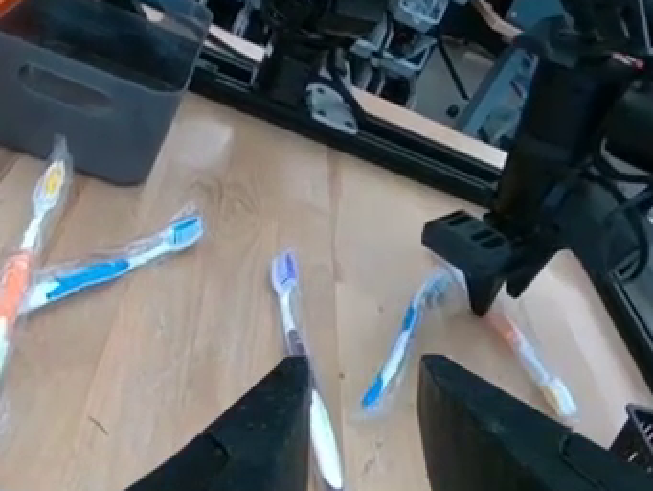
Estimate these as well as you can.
Query: nearer the camera? the purple brush seen at (324, 436) or the surface at (276, 236)
Result: purple brush seen at (324, 436)
Query: Can you estimate how far the purple brush seen at (324, 436) is from the surface at (276, 236) (millimeters)? Roughly is fine.
Result: 180
Query: Identify whichever of the surface at (475, 114) and the surface at (368, 317) lies farther from the camera.
Result: surface at (475, 114)
Query: Calculate the distance from the surface at (368, 317) to the surface at (475, 114). (in millimeters) Roughly is fine.
Result: 2390
Query: farther from camera: the surface at (140, 409) than the surface at (255, 223)?
Result: no
